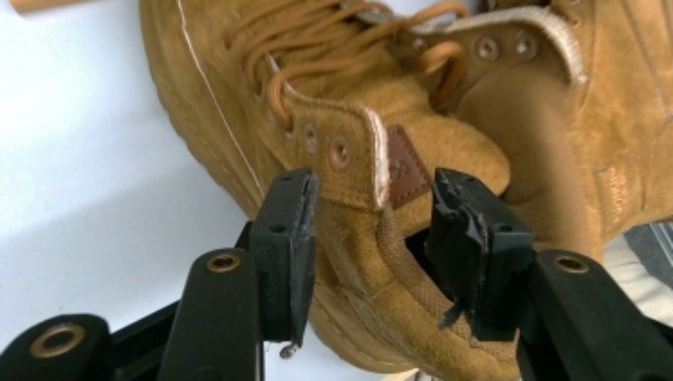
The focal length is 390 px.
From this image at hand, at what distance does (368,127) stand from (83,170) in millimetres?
189

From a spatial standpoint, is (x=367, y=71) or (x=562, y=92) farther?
(x=367, y=71)

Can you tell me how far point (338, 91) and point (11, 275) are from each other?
0.188 m

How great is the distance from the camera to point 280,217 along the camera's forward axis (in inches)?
3.20

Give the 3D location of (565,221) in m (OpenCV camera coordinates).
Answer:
(0.077, 0.010, 0.129)

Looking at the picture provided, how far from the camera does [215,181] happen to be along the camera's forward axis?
0.231 m

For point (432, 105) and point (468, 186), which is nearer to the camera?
point (468, 186)

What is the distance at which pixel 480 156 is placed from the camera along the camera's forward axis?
0.139 m

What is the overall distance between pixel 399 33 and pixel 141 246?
17.4 cm

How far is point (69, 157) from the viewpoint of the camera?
21.6cm

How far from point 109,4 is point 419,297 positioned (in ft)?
0.821

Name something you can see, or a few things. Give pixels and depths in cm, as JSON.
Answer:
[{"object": "tongue", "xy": [460, 148], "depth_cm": 14.2}]

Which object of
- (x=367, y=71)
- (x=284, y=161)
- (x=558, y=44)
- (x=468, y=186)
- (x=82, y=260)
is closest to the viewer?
(x=468, y=186)

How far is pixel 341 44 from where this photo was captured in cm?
16.8

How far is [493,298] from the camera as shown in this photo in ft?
0.247

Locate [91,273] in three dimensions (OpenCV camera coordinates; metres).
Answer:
(-0.130, 0.044, 0.208)

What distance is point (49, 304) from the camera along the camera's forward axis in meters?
0.201

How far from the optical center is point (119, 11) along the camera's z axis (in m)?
0.238
